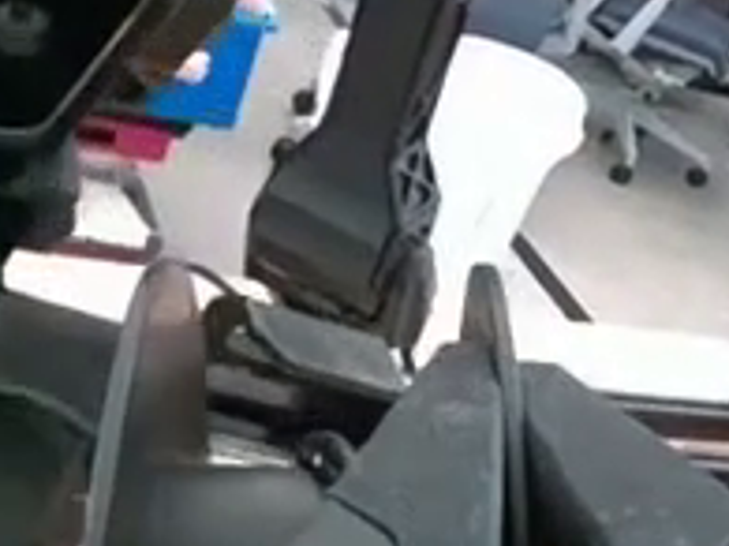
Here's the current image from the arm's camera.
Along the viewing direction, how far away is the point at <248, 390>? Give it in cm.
20.0cm

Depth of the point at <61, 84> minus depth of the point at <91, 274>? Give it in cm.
-54.4cm

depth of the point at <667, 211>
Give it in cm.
354.6cm

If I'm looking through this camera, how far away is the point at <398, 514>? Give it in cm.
7.4cm

